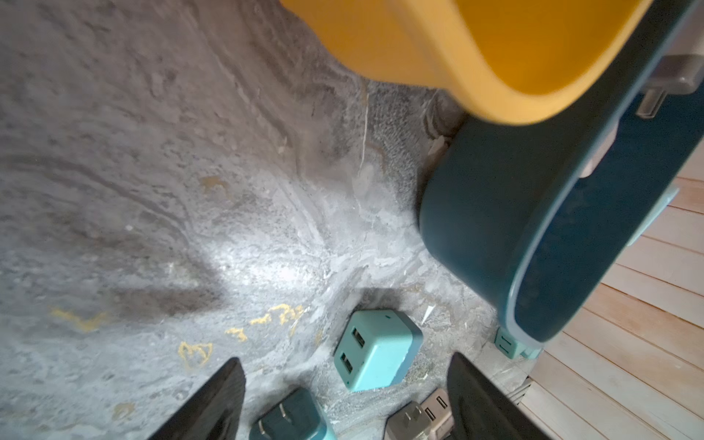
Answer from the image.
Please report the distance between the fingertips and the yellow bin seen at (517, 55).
~11.4 cm
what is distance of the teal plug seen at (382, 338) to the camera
~14.1 cm
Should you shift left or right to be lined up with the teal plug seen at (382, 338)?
Right
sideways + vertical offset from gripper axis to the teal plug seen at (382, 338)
Right 2.1 cm / down 3.0 cm
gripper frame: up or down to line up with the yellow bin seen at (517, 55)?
Up
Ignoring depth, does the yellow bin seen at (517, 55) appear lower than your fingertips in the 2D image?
No
